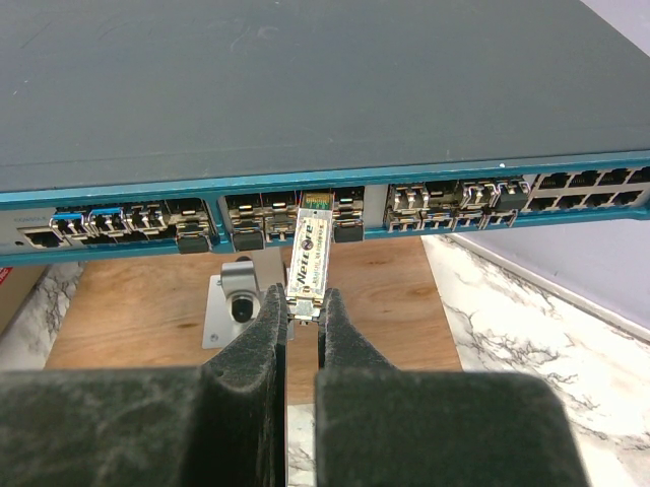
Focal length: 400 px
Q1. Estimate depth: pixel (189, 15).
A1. 0.245 m

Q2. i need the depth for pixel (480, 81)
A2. 0.198 m

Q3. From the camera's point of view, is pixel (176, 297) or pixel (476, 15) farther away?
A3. pixel (176, 297)

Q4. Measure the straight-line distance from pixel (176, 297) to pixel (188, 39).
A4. 0.323 m

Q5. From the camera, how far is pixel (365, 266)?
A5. 0.495 m

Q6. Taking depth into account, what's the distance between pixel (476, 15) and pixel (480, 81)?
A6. 0.077 m

